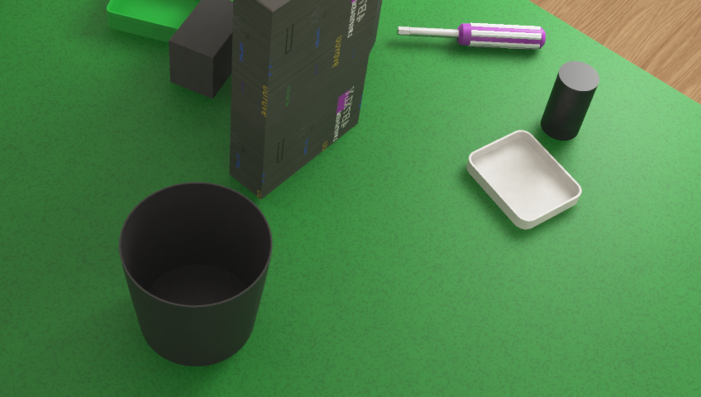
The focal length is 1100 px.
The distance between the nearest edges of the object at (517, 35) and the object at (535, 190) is 9.7 cm.
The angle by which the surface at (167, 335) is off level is 85°.
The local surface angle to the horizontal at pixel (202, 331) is 85°.
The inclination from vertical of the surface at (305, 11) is 0°.
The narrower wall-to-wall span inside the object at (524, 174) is 5.9 cm.
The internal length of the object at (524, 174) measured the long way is 7.3 cm.
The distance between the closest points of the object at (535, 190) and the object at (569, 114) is 1.9 cm.
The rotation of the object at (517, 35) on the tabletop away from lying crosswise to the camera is 2°.
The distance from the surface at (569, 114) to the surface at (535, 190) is 6.8 cm.
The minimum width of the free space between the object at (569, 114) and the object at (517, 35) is 6.5 cm.
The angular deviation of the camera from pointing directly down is 38°.
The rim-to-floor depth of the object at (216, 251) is 8.4 cm.
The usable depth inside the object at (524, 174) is 0.9 cm.
